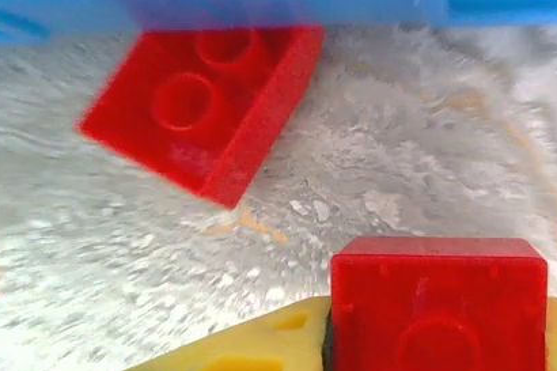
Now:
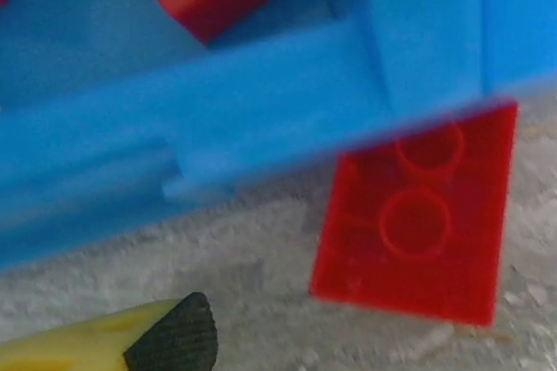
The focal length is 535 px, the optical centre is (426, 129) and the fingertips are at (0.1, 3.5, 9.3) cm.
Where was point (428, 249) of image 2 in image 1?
[188, 125]
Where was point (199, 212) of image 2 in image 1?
[55, 56]
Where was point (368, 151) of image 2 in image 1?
[173, 33]
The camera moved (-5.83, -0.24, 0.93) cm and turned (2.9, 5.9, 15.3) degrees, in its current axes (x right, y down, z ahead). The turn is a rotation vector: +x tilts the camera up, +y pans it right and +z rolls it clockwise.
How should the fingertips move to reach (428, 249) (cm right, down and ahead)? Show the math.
Same point in image 1: (188, 125)
Lens distortion: small
Corrected for the turn = (188, 125) rotated by (-2.9, -5.9, -15.3) degrees = (130, 227)
Disparity in x = 130 - 428 = -298 px
Pixels from centre = 130 - 426 = -296 px
Depth = (focal length × move right - pixels from centre × move ahead) / disparity = (535 × (-5.83) - (-296) × 0.93) / (-298) = (-3119.05 - (-275.28)) / (-298) = -2843.77 / (-298) = 9.5 cm
Right of the camera = (x - centre x) × depth / focal length = (428 - 426) × 9.5 / 535 = 0.0 cm
Down from the camera = (y - centre y) × depth / focal length = (249 - 129) × 9.5 / 535 = 2.1 cm
From the fingertips = (right, down, depth) - fingertips = (0.0, 2.1, 9.5) - (0.1, 3.5, 9.3) = (-0.1, -1.4, 0.2) cm
Is that point where the fingertips would close? maybe
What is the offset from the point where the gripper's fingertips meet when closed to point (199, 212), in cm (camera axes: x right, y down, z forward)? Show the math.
Same point in image 1: (55, 56)
Lens distortion: small
Corrected for the turn = (55, 56) rotated by (-2.9, -5.9, -15.3) degrees = (-35, 194)
Disparity in x = -35 - 199 = -234 px
Pixels from centre = -35 - 426 = -461 px
Depth = (focal length × move right - pixels from centre × move ahead) / disparity = (535 × (-5.83) - (-461) × 0.93) / (-234) = (-3119.05 - (-428.73)) / (-234) = -2690.32 / (-234) = 11.5 cm
Right of the camera = (x - centre x) × depth / focal length = (199 - 426) × 11.5 / 535 = -4.9 cm
Down from the camera = (y - centre y) × depth / focal length = (212 - 129) × 11.5 / 535 = 1.8 cm
From the fingertips = (right, down, depth) - fingertips = (-4.9, 1.8, 11.5) - (0.1, 3.5, 9.3) = (-5.0, -1.7, 2.2) cm
Is that point where the fingertips would close? no
